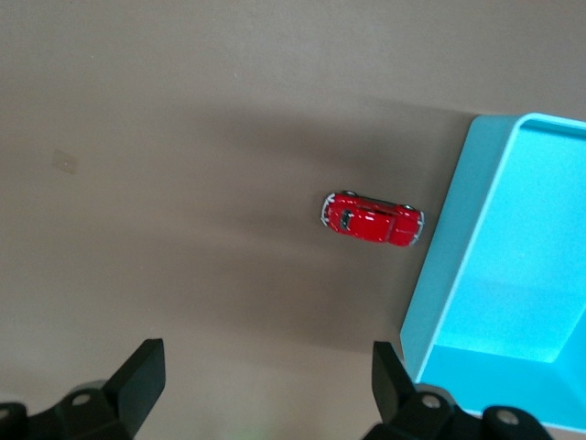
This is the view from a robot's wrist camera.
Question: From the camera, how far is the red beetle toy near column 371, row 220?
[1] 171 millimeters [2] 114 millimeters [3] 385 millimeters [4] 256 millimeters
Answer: 3

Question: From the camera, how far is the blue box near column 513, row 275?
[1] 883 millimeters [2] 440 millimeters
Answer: 2

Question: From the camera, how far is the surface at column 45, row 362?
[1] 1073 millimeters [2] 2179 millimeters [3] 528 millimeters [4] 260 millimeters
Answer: 3

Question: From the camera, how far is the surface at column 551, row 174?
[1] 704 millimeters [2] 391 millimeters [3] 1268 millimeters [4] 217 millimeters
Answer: 2

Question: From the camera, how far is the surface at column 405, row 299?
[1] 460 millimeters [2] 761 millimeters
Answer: 1

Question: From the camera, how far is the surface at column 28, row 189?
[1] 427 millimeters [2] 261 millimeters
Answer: 1

